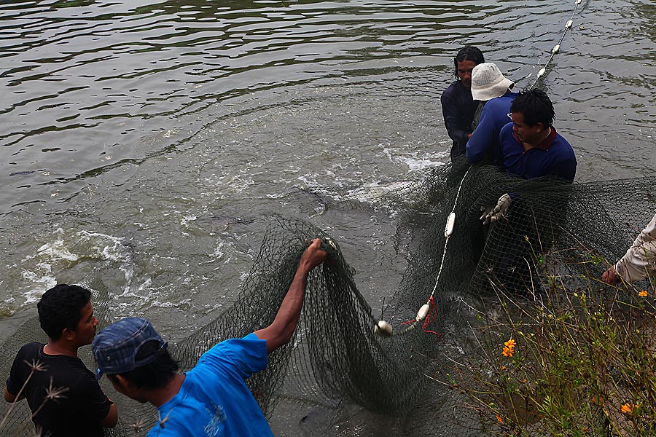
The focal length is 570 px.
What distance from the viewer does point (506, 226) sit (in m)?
4.01

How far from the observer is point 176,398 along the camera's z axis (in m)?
2.07

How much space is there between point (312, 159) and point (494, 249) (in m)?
3.80

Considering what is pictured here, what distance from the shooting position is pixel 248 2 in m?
14.0

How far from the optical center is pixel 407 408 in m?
3.58

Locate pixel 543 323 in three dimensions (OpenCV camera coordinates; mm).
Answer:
(1000, 486, 2652)

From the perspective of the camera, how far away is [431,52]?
35.0 feet

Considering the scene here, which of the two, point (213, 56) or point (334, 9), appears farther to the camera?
point (334, 9)

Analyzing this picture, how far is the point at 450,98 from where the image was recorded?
5.47 metres

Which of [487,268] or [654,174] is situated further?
[654,174]

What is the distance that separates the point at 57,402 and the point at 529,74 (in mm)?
9009

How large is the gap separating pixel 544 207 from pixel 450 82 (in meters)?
6.02

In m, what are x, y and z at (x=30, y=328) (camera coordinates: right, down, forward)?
(-2.18, 0.81, 4.19)

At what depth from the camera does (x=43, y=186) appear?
714cm

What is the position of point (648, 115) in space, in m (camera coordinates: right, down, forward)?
(4.43, -1.43, 7.89)

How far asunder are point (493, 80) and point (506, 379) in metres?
2.82

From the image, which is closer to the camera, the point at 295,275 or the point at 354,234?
the point at 295,275

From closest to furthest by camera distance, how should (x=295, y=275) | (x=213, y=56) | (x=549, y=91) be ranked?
(x=295, y=275), (x=549, y=91), (x=213, y=56)

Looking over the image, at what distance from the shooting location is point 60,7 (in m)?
14.0

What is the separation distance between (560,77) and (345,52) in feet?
12.8

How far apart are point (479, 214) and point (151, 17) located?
11445 millimetres

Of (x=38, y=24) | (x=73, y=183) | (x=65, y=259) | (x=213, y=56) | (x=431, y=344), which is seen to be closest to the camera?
(x=431, y=344)

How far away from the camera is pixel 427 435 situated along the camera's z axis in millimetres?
3484
